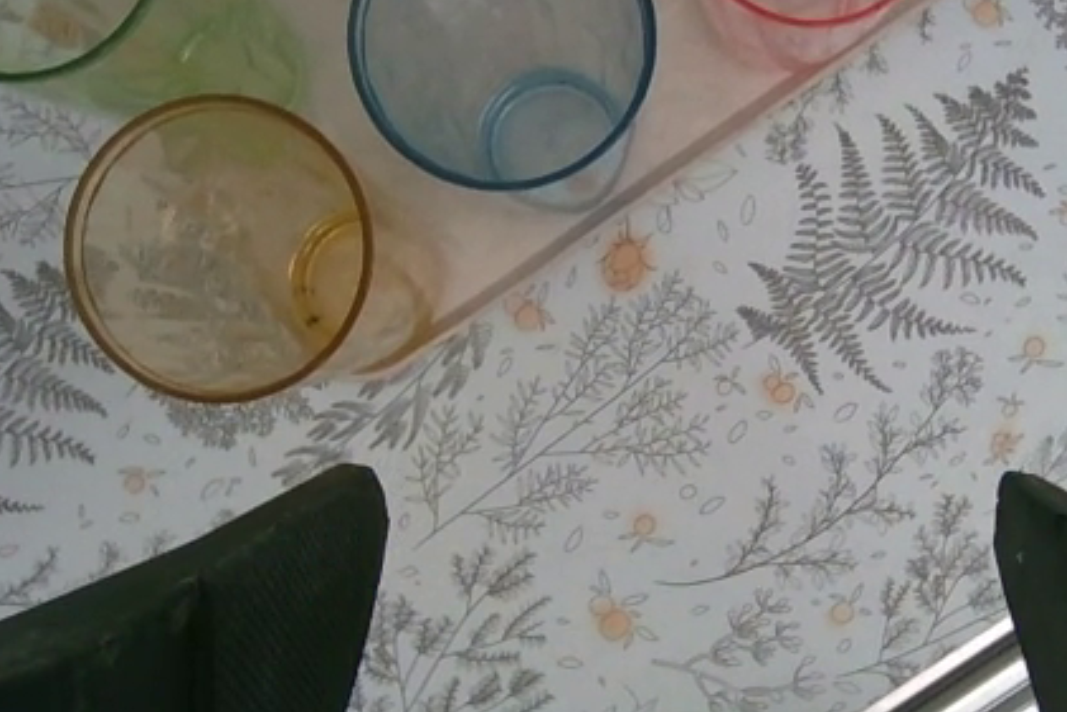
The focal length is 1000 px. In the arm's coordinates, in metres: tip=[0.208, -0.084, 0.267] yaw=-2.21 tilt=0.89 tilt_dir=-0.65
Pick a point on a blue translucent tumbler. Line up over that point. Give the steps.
Blue translucent tumbler: pixel (503, 26)
Going straight down, the gripper lands at: (684, 425)
Gap right in the picture ≈ -0.063 m
Gap up in the picture ≈ 0.141 m
Picture right, in the arm's axes = (cos(yaw), sin(yaw)) = (cos(-2.21), sin(-2.21)) = (-0.597, -0.803)
Picture up, in the arm's axes = (-sin(yaw), cos(yaw)) = (0.803, -0.597)
Move = gap right × picture right + gap up × picture up = -0.063 × (-0.597, -0.803) + 0.141 × (0.803, -0.597) = (0.151, -0.034) m
Target = tip + move = (0.208, -0.084) + (0.151, -0.034) = (0.359, -0.118) m
Distance to move = √(0.151² + (-0.034)²) = 0.155 m
Lined up before the move (within 0.02 m)? 0.155 ≥ 0.02, so no
